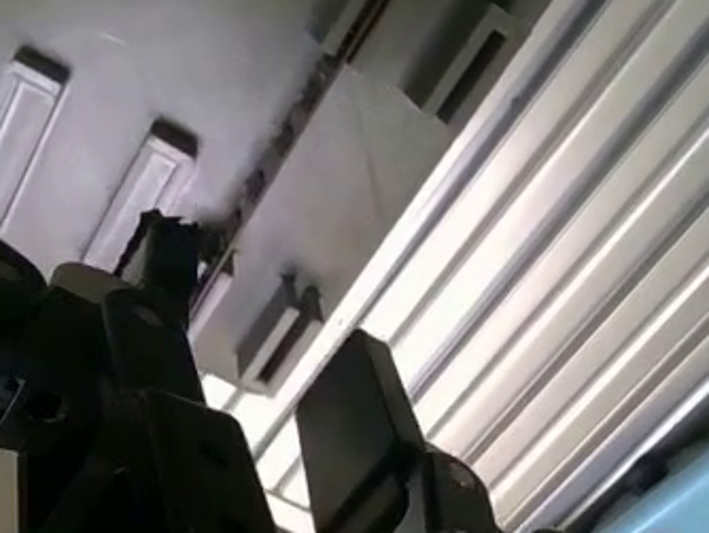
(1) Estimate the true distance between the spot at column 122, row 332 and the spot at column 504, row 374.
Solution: 25.4cm
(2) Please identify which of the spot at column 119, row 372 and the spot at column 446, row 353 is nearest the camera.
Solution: the spot at column 119, row 372
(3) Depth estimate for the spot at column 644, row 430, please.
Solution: 36.2cm
